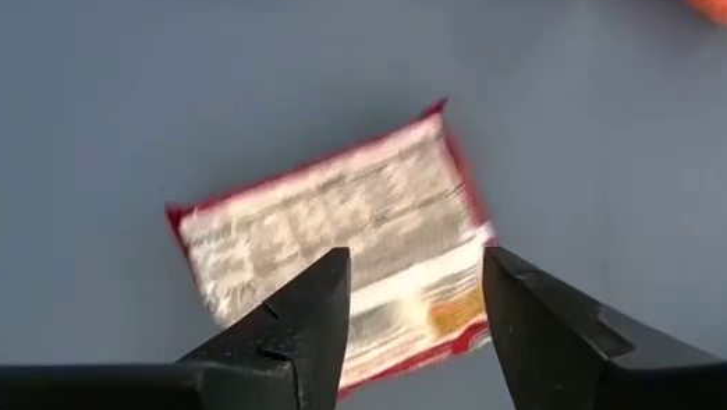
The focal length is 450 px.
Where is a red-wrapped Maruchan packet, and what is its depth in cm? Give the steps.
Location: (382, 198)
Opposite edges: (308, 165), (389, 374)
Apparent size = √((389 − 308)² + (374 − 165)²) = 224 px
Actual size ≈ 9.4 cm
Distance from the camera = focal length × actual size / apparent size = 450 × 9.4 / 224 = 18.9 cm
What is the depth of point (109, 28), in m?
0.204
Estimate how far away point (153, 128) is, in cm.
20.7
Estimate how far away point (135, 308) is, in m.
0.206
